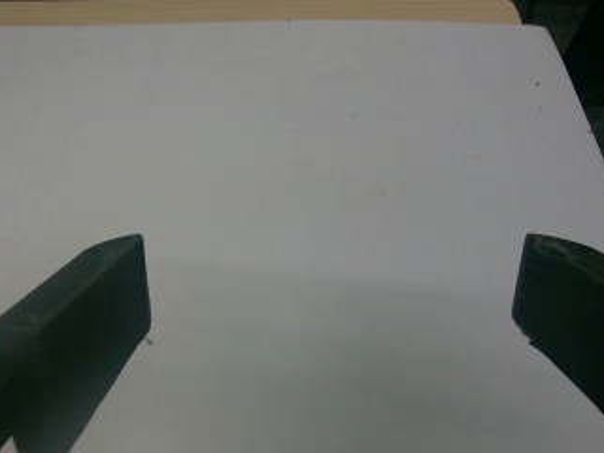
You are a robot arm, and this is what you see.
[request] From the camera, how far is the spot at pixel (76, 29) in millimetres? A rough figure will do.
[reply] 369 mm
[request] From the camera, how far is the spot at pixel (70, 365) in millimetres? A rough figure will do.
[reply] 66 mm
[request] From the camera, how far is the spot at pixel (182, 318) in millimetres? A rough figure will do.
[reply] 186 mm
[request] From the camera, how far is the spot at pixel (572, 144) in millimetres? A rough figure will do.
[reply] 235 mm
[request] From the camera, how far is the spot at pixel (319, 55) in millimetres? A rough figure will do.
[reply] 309 mm
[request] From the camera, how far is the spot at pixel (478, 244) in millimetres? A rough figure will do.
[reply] 198 mm
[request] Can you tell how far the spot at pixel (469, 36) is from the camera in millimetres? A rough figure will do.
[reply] 309 mm
